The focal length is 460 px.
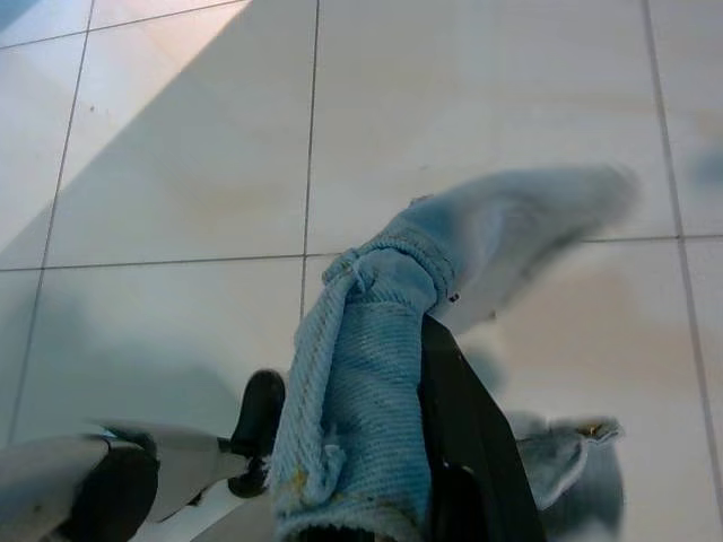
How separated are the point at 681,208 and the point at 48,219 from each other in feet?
3.728

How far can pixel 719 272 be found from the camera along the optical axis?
60.4 cm

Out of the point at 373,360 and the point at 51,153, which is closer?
the point at 373,360

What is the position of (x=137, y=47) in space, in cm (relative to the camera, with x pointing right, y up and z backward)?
(-47.8, 46.0, -96.8)

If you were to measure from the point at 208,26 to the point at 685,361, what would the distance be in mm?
1017

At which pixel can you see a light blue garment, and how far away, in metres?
(362,373), 0.069 metres

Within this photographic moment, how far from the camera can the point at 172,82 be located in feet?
3.031

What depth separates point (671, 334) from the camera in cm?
59.9

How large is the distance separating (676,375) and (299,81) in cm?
75.0

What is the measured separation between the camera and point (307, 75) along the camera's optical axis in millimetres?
833

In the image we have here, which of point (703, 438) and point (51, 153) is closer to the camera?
point (703, 438)

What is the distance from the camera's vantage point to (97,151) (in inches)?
36.80

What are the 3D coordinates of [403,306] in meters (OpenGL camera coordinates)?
(0.007, -0.007, -0.079)

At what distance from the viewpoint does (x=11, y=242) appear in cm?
94.9

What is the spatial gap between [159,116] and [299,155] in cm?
33.9

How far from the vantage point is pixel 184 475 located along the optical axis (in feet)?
1.379

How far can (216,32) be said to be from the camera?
0.919 metres

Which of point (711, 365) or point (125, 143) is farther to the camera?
point (125, 143)
